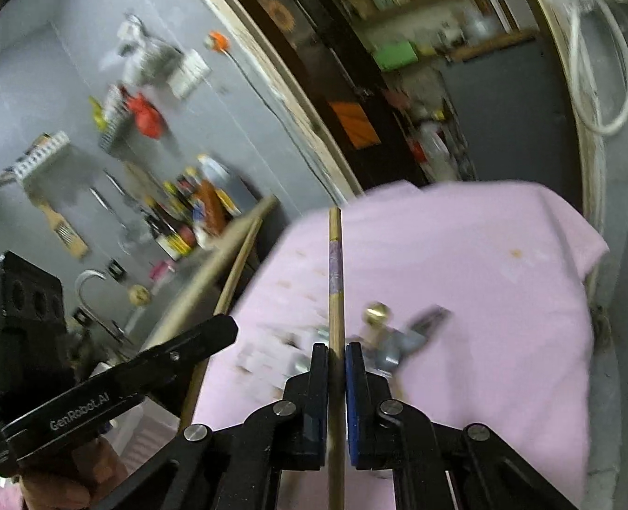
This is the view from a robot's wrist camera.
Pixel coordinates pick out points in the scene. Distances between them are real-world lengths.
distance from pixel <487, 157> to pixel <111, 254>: 1446 mm
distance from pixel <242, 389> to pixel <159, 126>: 919 mm
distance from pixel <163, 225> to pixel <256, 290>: 680 mm
